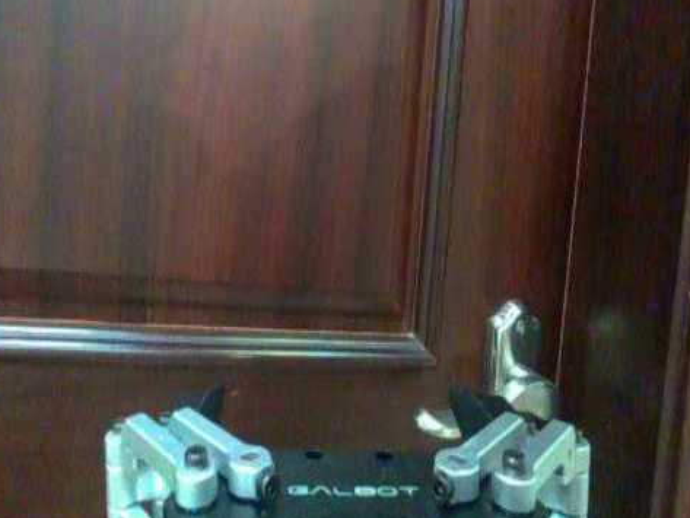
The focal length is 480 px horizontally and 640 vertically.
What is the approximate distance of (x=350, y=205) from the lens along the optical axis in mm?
369

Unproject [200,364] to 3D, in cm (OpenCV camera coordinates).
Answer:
(-10.7, 5.8, 34.5)

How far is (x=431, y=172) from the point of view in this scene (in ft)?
1.255

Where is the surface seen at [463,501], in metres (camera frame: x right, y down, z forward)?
(0.031, 0.047, 0.126)

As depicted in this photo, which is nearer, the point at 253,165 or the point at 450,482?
the point at 450,482

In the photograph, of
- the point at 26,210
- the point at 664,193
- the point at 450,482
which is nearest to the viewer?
the point at 450,482

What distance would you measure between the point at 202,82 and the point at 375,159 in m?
0.138

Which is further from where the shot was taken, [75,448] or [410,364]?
[410,364]

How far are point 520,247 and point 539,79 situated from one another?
106mm

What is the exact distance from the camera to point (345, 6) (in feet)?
1.153

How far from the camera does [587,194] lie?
1.306 ft

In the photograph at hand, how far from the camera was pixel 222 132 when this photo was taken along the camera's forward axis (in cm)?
33.7

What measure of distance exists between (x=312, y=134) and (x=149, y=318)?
159 millimetres

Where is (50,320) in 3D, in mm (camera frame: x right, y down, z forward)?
(-208, 32, 318)

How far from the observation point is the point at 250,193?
1.138 feet

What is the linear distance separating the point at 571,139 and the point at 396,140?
0.157 metres

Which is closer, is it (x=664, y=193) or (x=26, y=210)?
(x=26, y=210)

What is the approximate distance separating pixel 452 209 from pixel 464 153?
0.035 m

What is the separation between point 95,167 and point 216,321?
11.9 centimetres

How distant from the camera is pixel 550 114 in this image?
1.324 feet

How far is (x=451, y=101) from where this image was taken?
14.97 inches

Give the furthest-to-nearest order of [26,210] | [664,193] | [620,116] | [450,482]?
[620,116] → [664,193] → [26,210] → [450,482]

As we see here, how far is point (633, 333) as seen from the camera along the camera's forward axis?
1.169 ft
